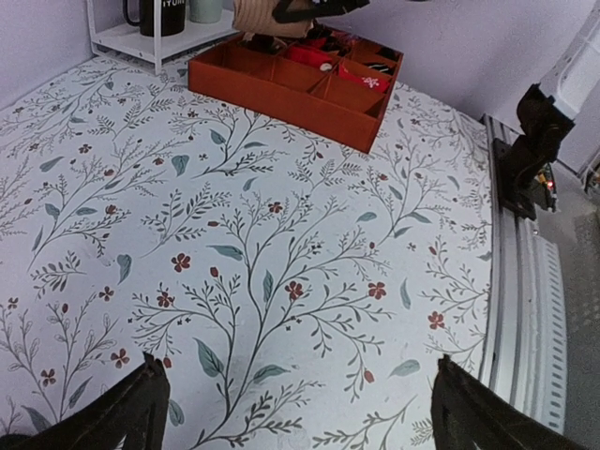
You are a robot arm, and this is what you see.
**Given 65 centimetres, is the point at (306, 219) nearer the camera than that?**
yes

**Is the point at (423, 222) set back farther from the camera than the point at (256, 337)?**
yes

**What distance is the point at (533, 57) from the camera at? Tell me briefly.**
The range from the camera to the point at (533, 57) is 47.1 centimetres.

